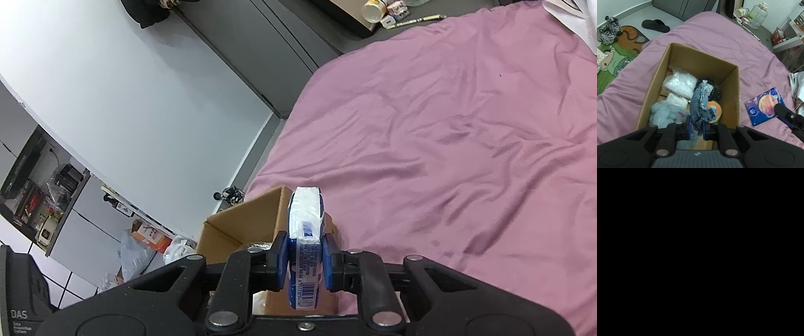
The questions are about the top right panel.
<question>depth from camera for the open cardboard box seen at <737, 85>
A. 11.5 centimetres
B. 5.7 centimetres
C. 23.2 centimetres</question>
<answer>C</answer>
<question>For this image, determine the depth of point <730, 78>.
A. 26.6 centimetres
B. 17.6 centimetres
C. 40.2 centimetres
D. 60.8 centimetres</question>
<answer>A</answer>
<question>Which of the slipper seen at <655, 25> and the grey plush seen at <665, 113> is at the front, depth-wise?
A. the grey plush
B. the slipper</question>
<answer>A</answer>
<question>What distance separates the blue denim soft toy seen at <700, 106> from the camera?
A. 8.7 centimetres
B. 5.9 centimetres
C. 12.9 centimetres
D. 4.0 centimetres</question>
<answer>C</answer>
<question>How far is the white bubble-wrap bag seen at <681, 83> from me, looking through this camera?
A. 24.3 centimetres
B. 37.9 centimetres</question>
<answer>A</answer>
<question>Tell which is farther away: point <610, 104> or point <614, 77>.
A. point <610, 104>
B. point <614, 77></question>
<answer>B</answer>
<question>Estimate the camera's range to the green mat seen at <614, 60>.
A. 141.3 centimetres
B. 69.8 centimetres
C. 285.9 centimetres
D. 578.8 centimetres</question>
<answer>B</answer>
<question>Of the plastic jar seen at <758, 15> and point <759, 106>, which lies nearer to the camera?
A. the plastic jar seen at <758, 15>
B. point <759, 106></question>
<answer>B</answer>
